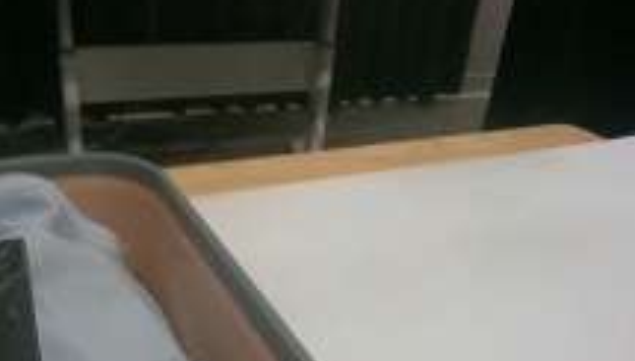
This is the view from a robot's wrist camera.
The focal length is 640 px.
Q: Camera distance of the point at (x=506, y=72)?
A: 1.71 meters
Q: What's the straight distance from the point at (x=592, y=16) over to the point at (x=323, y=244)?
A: 1.21 meters
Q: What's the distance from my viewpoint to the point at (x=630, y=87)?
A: 1.34 meters
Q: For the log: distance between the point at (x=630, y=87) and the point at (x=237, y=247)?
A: 1.16 meters
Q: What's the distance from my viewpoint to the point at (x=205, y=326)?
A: 0.27 meters
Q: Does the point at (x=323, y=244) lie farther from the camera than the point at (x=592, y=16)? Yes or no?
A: No
